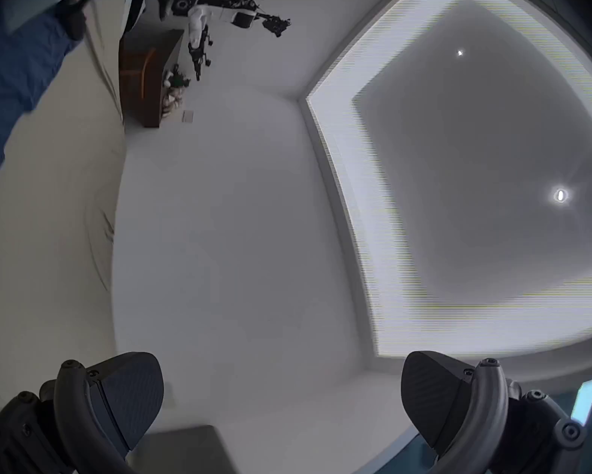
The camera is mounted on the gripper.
Depth reading at the spot at 137,148? Give it in metres.
1.07
Is the spot at 192,209 more in the foreground than the spot at 360,310? Answer yes or no.
Yes.
Identify whichever of the spot at 356,211 and the spot at 240,276 lies farther from the camera.
spot at 356,211
How far into the scene is the spot at 377,101, counting from the camera? Give it in metres.
1.29
I want to know how far the spot at 302,320 is from the camera. Give it in metres.
1.27
How far does the spot at 192,209 sit from the spot at 137,148? Give it in metres.
0.60
